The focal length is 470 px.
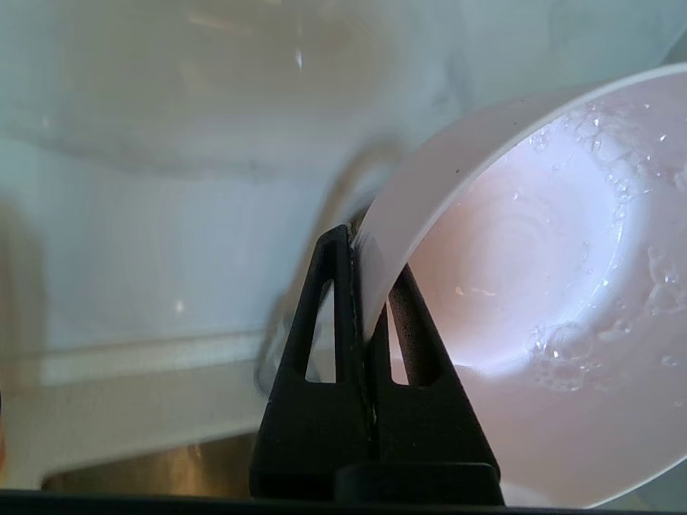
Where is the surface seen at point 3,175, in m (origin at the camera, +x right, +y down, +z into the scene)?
(-0.245, -0.059, 0.309)

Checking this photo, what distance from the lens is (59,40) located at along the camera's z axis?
276 millimetres

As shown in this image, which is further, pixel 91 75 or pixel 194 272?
pixel 194 272

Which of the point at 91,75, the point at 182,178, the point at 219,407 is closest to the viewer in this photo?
the point at 91,75

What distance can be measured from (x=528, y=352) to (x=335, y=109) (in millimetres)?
290

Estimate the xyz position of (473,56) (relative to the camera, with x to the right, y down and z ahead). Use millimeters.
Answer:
(122, -190, 448)

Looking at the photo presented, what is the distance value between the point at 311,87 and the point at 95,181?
0.626 ft

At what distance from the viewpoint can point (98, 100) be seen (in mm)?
310

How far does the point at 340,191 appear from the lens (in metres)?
0.476

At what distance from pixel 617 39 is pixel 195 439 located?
2.059 feet

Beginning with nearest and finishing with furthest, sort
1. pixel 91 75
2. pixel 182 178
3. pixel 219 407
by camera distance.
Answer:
pixel 91 75 < pixel 182 178 < pixel 219 407

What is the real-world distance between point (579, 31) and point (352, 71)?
0.869ft

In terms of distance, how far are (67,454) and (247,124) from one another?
1.127 ft

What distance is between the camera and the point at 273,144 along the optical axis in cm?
40.2

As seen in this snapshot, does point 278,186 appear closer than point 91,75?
No

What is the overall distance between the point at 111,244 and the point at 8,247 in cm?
7.8

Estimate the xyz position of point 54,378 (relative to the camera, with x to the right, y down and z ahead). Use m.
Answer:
(-0.295, 0.124, 0.440)

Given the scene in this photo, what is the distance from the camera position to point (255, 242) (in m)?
0.464

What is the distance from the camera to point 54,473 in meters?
0.386

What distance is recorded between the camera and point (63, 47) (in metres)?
0.280

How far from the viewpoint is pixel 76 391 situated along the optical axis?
44.7 cm

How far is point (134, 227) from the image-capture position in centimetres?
38.7
